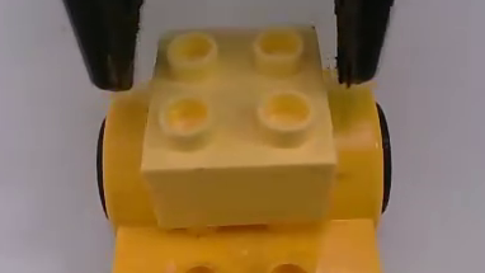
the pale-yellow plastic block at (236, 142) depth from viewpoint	8 cm.
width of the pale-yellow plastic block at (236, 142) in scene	3 cm.
